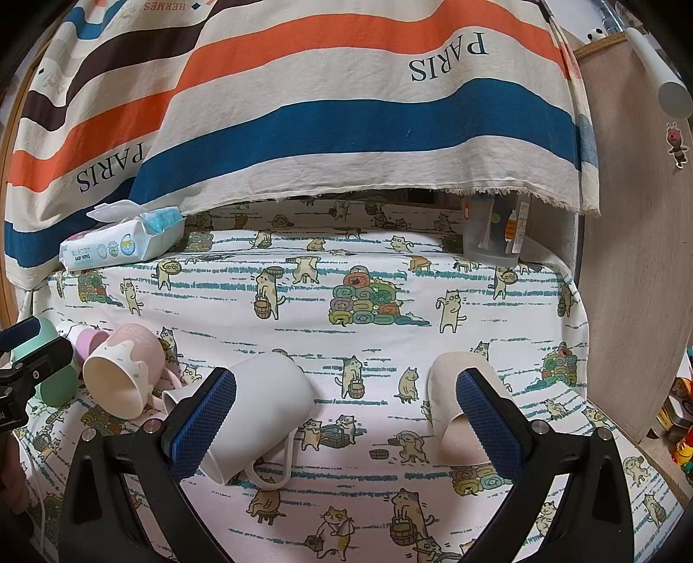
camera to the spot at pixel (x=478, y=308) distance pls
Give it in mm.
285 millimeters

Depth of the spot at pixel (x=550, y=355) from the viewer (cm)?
29.5 centimeters

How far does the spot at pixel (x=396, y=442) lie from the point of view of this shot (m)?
0.217 meters

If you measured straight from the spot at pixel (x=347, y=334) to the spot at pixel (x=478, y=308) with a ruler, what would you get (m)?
0.157 meters

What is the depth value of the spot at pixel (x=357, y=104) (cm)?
24.7 centimeters

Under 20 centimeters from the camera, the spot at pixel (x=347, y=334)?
no

